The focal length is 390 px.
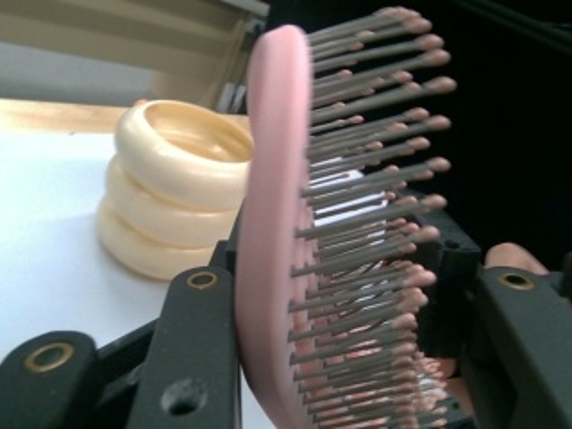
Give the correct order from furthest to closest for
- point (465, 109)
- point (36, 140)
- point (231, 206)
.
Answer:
point (465, 109) > point (36, 140) > point (231, 206)

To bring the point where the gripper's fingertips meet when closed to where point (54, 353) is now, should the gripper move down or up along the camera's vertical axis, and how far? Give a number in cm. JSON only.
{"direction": "down", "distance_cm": 1.9}

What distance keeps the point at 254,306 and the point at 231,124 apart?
0.246 metres

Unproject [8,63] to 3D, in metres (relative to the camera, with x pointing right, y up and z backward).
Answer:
(-1.223, 0.666, -1.722)

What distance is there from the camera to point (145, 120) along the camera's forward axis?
24.2 cm

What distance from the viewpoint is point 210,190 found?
0.776ft

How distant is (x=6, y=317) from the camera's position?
212 mm

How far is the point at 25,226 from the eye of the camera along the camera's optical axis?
0.266 m

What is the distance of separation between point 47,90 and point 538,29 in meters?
1.957

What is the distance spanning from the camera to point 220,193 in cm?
24.1

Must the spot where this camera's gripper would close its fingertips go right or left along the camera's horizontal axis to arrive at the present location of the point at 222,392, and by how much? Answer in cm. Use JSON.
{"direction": "left", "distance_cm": 2.1}

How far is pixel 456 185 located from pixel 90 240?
109.2 cm

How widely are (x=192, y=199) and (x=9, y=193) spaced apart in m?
0.150

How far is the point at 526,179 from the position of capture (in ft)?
3.400

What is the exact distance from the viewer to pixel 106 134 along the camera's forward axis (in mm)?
400

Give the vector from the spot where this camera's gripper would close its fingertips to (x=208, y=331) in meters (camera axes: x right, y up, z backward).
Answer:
(-0.025, -0.017, 0.049)

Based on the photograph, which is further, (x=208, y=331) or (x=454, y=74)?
(x=454, y=74)

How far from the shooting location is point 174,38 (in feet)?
5.287

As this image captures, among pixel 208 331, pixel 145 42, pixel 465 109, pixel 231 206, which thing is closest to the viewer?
pixel 208 331

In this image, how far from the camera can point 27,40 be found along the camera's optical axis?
1.300 metres

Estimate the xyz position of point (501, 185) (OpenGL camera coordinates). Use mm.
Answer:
(608, 83, -1076)

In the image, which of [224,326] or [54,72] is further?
[54,72]

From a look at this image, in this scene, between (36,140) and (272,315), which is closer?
(272,315)

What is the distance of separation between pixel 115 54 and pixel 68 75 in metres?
0.558

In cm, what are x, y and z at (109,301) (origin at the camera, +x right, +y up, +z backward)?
(-11.1, -5.5, -24.7)

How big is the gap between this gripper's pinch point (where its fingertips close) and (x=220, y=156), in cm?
20.1

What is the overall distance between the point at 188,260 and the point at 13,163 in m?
0.169
